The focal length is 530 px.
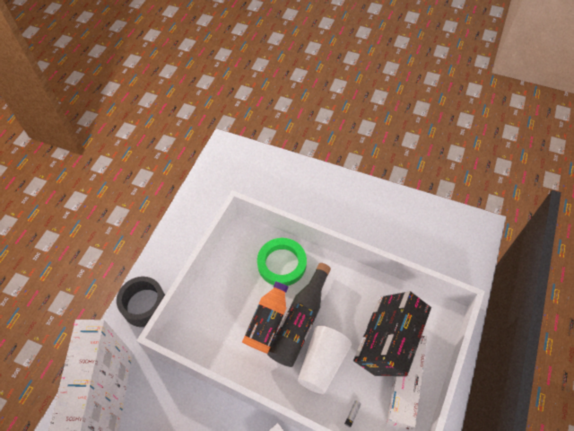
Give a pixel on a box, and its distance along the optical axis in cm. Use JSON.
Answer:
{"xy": [393, 335], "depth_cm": 100.2}

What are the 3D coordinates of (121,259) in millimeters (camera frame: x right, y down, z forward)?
(-702, 188, 2236)

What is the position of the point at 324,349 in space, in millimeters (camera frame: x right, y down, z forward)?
(73, 263, 1035)

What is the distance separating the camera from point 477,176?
244.0cm

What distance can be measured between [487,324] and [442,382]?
34.8 centimetres

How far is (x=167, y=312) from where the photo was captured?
1.116 metres

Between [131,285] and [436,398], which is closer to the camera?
[436,398]

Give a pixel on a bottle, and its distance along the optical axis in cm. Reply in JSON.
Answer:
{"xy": [299, 320], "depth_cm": 108.5}

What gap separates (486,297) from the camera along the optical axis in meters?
1.172

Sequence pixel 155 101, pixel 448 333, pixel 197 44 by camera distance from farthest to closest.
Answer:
pixel 197 44
pixel 155 101
pixel 448 333

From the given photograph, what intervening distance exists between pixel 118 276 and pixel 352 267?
1308 mm

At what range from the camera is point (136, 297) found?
46.54 inches

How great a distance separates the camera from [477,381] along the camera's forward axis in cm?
126.5

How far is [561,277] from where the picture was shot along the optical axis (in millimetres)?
2170

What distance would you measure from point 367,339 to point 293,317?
0.511 feet

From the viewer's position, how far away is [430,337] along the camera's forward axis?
1124mm

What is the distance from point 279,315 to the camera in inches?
41.66

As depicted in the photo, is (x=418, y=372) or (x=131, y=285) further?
(x=131, y=285)

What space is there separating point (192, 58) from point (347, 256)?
201.0 centimetres
